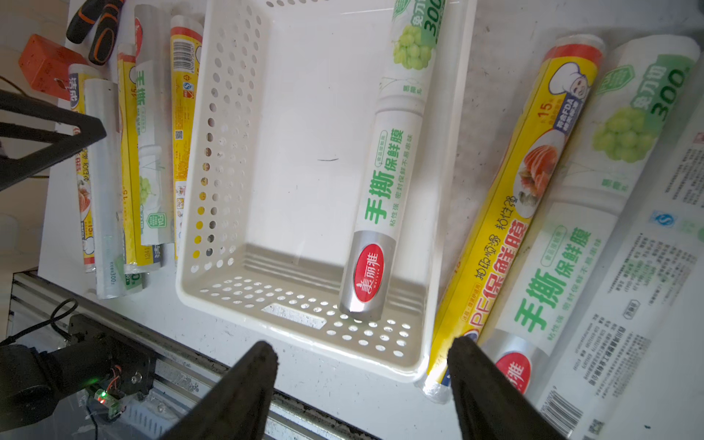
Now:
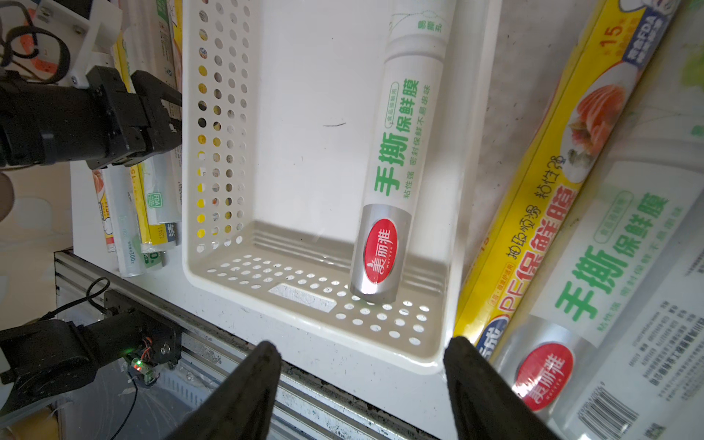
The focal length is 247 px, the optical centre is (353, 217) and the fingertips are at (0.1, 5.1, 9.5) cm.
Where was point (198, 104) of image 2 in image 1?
[206, 135]
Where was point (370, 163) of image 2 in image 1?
[361, 195]
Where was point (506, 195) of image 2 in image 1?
[473, 226]
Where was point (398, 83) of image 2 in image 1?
[386, 131]
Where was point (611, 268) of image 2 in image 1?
[554, 287]
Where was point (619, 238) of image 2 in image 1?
[558, 263]
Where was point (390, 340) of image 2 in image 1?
[377, 352]
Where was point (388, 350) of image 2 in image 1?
[375, 361]
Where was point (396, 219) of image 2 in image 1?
[383, 244]
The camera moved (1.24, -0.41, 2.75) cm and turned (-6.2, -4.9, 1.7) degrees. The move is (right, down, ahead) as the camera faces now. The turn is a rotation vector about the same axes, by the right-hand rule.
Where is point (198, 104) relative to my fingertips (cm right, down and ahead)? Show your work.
In image 1: (206, 135)
Lens distortion: small
Without the rotation = (206, 135) rotated by (6.2, 4.9, -1.7) degrees = (225, 113)
Disparity in x = 225 - 198 = 27 px
Pixels from centre = 225 - 353 = -128 px
Depth = (focal length × move right - pixels from centre × move ahead) / disparity = (247 × 1.24 - (-128) × 2.75) / 27 = (306.28 - (-352)) / 27 = 658.28 / 27 = 24.4 cm
Right of the camera ≈ -15.4 cm
Down from the camera ≈ -10.5 cm
Offset = (right, down, depth) - fingertips = (-15.4, -10.5, 24.4) - (0.1, 5.1, 9.5) = (-15.5, -15.6, 14.9) cm
Between the fingers? no
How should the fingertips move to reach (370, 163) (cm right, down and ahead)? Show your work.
In image 1: (361, 195)
Lens distortion: small
Without the rotation = (361, 195) rotated by (6.2, 4.9, -1.7) degrees = (381, 167)
Disparity in x = 381 - 370 = 11 px
Pixels from centre = 381 - 353 = 28 px
Depth = (focal length × move right - pixels from centre × move ahead) / disparity = (247 × 1.24 - 28 × 2.75) / 11 = (306.28 - 77) / 11 = 229.28 / 11 = 20.8 cm
Right of the camera ≈ 1.5 cm
Down from the camera ≈ -4.3 cm
Offset = (right, down, depth) - fingertips = (1.5, -4.3, 20.8) - (0.1, 5.1, 9.5) = (1.4, -9.4, 11.3) cm
Between the fingers? no
